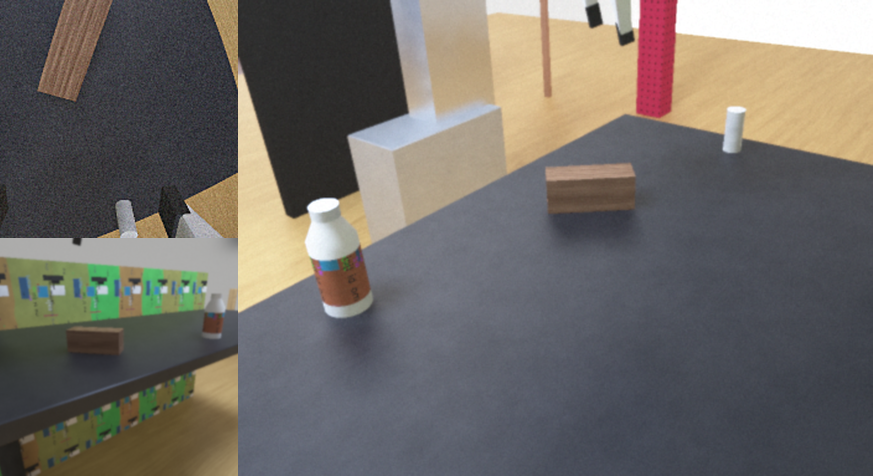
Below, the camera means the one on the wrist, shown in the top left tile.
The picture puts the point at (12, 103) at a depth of 36 cm.
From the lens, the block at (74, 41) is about 28 cm away.
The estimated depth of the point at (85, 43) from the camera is 29 cm.
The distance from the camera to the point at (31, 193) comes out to 45 cm.
